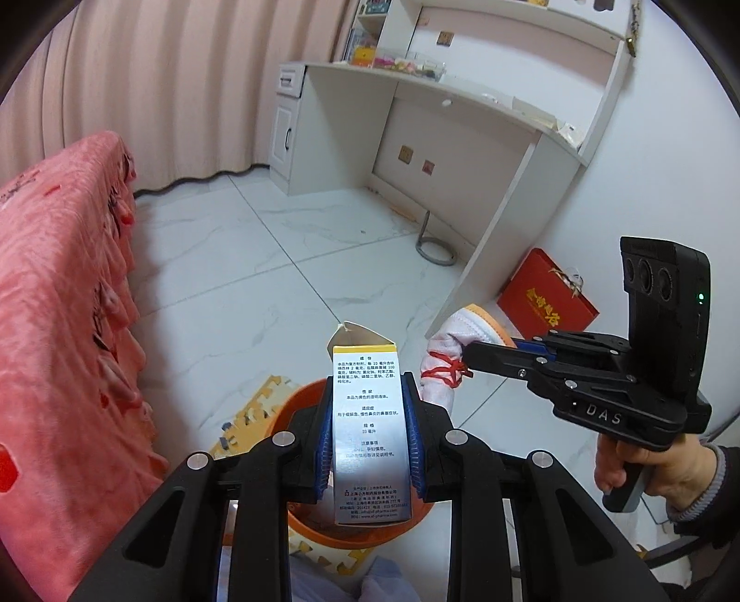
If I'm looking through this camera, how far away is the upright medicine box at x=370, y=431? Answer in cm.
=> Roughly 9.0 centimeters.
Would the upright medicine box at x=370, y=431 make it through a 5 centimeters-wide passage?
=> Yes.
